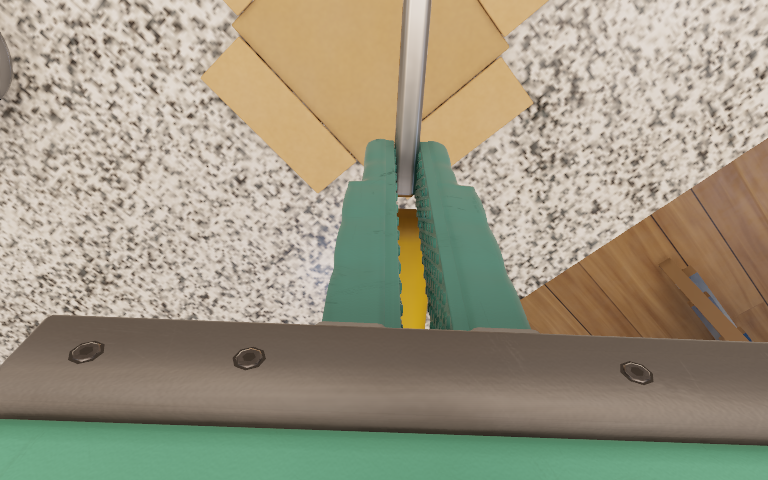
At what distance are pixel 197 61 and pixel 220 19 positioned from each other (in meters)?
0.04

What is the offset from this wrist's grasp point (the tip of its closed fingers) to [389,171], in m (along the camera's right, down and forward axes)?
(-0.007, 0.007, -0.036)

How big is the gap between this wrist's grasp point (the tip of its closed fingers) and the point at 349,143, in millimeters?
241

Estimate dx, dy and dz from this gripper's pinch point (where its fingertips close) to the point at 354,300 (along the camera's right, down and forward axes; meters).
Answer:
(-0.015, 0.043, -0.102)

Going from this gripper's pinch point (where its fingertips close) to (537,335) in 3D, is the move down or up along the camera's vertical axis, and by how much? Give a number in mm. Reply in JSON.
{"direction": "down", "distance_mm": 46}

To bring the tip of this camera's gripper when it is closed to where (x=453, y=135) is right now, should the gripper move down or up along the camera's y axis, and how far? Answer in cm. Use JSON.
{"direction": "up", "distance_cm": 6.2}

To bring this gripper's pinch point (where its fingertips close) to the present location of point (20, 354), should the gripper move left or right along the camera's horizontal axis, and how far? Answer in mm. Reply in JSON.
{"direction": "left", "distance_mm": 62}

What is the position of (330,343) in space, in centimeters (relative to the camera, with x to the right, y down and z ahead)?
(-0.8, 1.6, 7.6)

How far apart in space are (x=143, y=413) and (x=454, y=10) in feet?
1.27

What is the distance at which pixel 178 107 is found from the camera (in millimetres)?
425

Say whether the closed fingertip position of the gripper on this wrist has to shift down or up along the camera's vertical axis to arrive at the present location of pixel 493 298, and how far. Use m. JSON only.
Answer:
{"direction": "down", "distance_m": 0.043}

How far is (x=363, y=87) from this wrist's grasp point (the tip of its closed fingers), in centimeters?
23.0

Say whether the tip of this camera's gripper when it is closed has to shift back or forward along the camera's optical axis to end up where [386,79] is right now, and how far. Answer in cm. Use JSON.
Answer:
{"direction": "forward", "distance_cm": 20.3}

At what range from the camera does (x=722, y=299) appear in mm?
1676

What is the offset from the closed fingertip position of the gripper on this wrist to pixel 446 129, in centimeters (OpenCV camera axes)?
(4.6, -6.6, 22.1)

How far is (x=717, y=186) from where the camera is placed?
1.47m

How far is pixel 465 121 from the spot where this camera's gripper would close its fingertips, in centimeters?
23.7

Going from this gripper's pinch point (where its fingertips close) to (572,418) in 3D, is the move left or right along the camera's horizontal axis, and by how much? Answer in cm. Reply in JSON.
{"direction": "right", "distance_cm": 1.7}

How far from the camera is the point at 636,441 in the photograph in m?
0.06

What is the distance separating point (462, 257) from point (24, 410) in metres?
0.09
